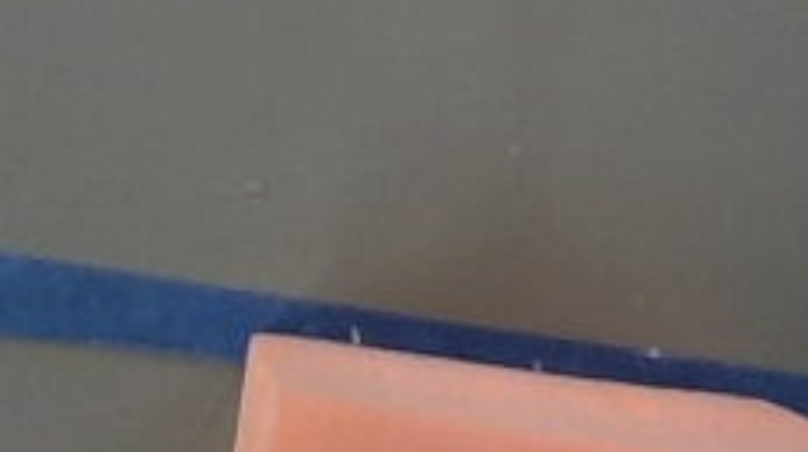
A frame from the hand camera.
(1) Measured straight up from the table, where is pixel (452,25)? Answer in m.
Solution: 0.000 m
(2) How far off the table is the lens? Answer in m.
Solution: 0.195 m
